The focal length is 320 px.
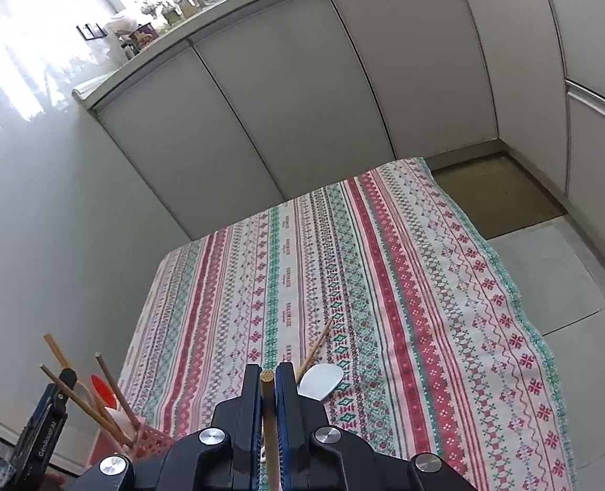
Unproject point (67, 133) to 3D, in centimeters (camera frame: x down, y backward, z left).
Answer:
(-35.7, -71.0, 66.0)

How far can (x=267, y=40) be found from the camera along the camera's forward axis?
0.764 meters

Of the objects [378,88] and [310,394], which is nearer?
[310,394]

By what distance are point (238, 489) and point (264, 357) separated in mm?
349

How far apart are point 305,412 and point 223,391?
1.094 feet

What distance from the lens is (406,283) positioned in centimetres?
38.7

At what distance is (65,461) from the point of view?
32.2 centimetres

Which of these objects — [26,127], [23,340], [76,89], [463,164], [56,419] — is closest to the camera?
[56,419]

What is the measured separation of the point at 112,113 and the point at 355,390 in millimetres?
1037

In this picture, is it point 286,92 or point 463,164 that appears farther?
point 463,164

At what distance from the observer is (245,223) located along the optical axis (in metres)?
0.651

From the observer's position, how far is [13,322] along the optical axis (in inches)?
16.84

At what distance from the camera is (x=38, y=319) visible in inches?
19.32

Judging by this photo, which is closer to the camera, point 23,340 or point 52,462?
point 52,462

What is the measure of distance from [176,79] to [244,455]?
992 mm

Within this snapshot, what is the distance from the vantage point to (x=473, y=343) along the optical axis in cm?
28.8

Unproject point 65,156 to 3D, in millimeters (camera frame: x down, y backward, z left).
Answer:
(-274, -688, 637)

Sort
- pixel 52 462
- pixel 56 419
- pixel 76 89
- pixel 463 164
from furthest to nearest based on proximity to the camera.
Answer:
1. pixel 463 164
2. pixel 76 89
3. pixel 52 462
4. pixel 56 419

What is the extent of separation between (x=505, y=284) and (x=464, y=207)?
644mm

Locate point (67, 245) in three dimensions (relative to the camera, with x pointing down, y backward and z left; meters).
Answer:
(-0.020, -0.632, 0.564)

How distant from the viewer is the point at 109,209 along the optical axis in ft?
2.666

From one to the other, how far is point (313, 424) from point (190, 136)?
101.1 cm

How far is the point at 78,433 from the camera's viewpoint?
379 mm
